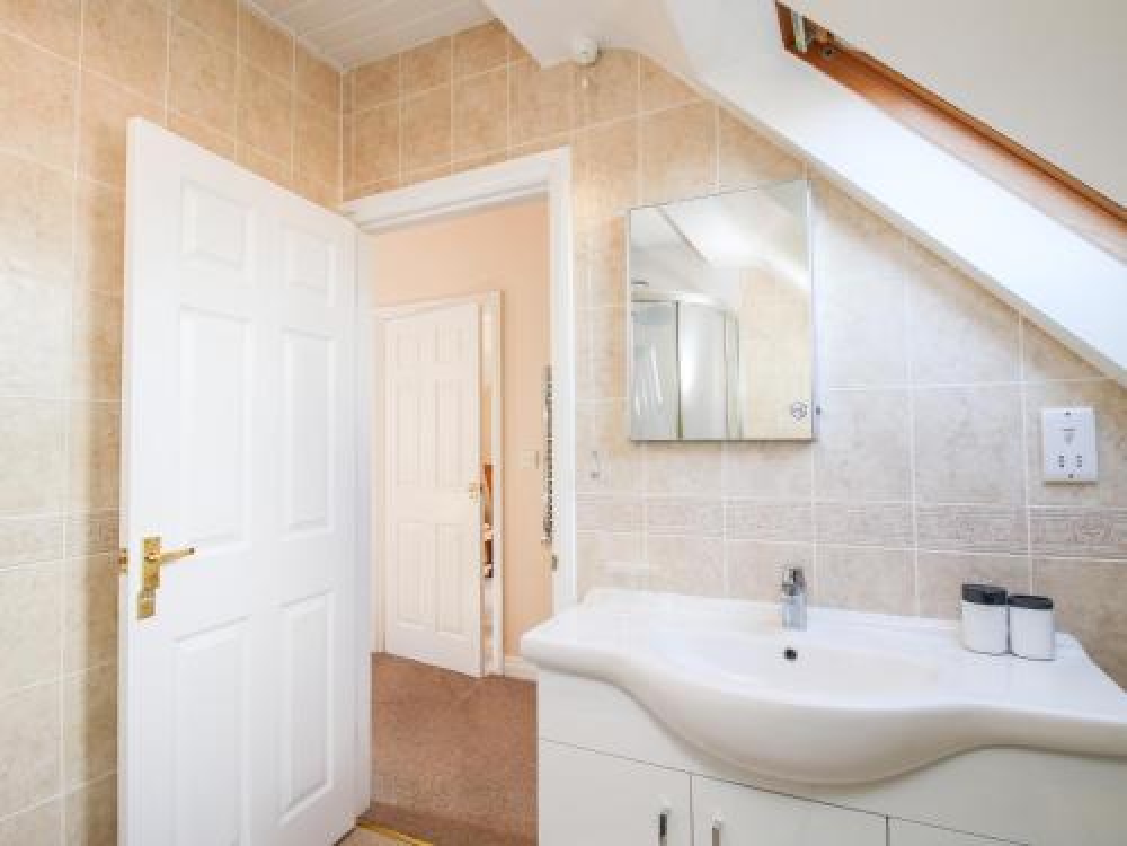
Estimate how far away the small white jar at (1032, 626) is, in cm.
101.8
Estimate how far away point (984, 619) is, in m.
1.061
